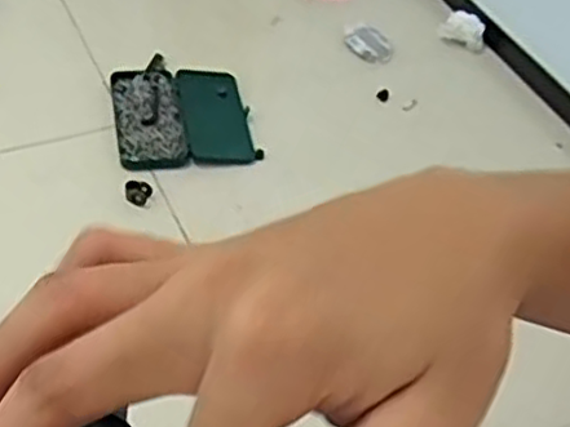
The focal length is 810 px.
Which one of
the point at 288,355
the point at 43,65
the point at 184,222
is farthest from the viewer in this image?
the point at 43,65

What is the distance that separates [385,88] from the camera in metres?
1.671

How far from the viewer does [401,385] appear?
192 mm

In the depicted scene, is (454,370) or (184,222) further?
(184,222)

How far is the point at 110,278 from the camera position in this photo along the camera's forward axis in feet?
0.672

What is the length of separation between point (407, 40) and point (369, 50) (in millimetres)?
103

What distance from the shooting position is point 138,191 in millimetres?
1372

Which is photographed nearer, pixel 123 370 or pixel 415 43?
pixel 123 370

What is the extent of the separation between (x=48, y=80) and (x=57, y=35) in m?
0.136

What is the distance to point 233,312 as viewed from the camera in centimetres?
18.5

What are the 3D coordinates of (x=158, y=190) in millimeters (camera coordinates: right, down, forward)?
(-218, -40, 1392)

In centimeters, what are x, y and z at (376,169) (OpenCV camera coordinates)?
(16.4, -7.8, 154.2)

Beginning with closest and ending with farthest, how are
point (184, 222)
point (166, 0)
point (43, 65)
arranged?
1. point (184, 222)
2. point (43, 65)
3. point (166, 0)

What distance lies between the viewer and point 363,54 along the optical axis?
1713 mm

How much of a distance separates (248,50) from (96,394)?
4.970 feet

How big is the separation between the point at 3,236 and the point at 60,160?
19.0 centimetres

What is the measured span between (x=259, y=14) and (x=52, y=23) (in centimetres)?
43.2

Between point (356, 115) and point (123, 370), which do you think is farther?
point (356, 115)

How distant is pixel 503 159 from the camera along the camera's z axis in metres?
1.648

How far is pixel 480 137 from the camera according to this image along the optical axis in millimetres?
1633

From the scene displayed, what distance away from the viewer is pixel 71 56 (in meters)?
1.579

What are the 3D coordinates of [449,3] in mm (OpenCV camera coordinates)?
(348, -453, 1891)

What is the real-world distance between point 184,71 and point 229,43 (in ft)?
0.442
